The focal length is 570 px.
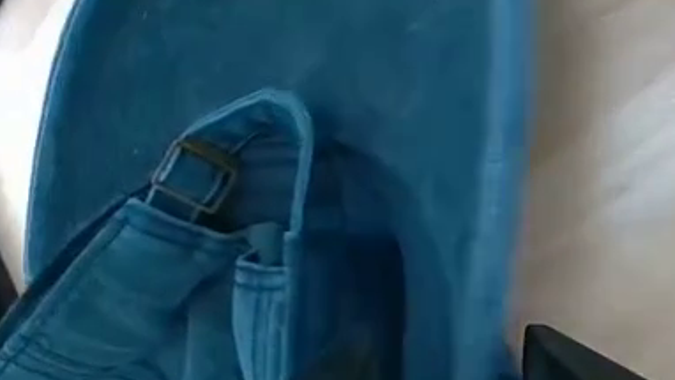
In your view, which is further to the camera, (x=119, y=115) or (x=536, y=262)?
(x=119, y=115)

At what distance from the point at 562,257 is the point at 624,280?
0.018 m

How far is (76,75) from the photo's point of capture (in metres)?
0.196

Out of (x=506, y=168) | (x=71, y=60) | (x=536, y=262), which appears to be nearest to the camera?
(x=506, y=168)

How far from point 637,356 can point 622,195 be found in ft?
0.143

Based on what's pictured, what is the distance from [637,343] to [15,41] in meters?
0.301

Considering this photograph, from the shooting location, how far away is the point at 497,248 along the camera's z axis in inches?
4.40

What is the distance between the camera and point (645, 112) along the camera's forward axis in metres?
0.145

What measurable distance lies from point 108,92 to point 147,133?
0.060ft

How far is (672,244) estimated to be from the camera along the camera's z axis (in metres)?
0.140

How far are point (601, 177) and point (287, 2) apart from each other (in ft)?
0.330

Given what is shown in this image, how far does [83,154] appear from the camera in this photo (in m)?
0.197

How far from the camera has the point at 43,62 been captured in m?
0.283

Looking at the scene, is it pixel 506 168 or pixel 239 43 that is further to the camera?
pixel 239 43

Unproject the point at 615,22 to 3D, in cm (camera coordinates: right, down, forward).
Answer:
(7.4, -4.4, 14.9)

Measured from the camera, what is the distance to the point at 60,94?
197 millimetres

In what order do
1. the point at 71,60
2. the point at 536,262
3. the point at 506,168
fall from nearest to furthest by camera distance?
the point at 506,168, the point at 536,262, the point at 71,60

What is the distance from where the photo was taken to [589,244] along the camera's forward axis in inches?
6.02

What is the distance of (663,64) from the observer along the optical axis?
0.142 meters

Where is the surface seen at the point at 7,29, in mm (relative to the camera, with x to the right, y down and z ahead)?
(-158, -76, 299)

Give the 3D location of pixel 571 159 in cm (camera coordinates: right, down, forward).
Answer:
(6.6, -0.8, 15.6)

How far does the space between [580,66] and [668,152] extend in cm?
3.3
